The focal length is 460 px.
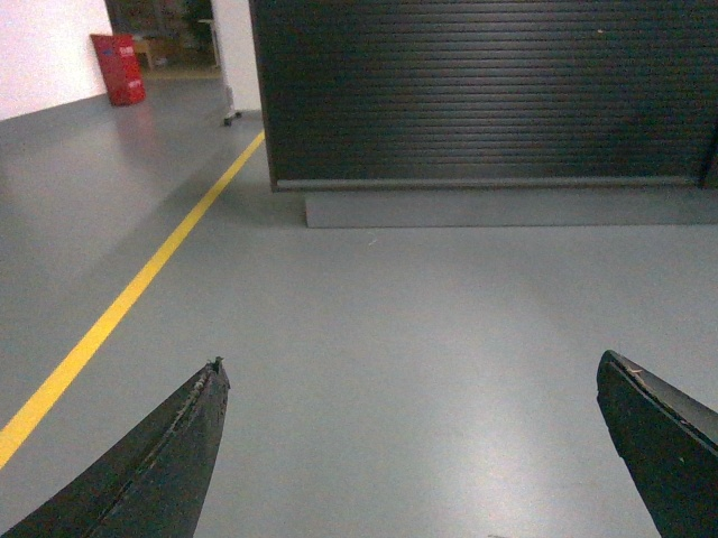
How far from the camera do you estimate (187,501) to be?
8.3 centimetres

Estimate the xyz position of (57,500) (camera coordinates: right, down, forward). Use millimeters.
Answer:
(-46, 33, 66)

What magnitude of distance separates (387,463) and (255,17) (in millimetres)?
1103

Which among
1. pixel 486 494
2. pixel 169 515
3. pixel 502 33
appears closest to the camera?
pixel 169 515

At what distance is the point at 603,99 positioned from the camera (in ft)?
4.05

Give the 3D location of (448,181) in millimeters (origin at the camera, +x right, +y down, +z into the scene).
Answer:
(232, -290, 1341)

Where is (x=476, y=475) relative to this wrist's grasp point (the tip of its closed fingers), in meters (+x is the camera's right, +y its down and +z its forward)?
(0.162, 0.296, 0.622)

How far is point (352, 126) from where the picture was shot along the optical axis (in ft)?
4.16

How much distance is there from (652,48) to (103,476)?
1498 mm

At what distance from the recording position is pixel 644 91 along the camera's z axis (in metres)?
1.23

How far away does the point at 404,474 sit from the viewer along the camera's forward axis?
72.6cm

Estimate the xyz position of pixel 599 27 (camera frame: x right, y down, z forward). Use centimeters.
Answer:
(58.6, -64.4, 114.6)

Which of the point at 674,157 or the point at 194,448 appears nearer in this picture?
the point at 194,448

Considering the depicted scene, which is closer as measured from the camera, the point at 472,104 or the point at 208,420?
the point at 208,420

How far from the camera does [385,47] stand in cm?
117.0

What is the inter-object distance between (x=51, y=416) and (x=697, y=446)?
1.05 m

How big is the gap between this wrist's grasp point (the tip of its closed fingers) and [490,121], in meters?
1.29

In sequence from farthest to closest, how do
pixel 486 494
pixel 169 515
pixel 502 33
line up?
pixel 502 33 → pixel 486 494 → pixel 169 515

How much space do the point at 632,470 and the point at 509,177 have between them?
4.415ft

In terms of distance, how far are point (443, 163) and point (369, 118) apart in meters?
0.25

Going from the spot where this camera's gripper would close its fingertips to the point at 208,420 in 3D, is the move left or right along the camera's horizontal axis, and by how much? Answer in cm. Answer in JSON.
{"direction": "left", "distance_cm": 4.1}

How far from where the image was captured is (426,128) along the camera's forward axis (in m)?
1.27

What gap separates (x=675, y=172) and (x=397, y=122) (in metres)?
0.84

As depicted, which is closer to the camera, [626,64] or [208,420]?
[208,420]

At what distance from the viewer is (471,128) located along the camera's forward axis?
49.92 inches

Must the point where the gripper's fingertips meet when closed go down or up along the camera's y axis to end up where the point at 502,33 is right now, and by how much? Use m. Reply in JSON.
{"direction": "up", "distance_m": 0.655}

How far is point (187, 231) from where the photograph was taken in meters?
1.58
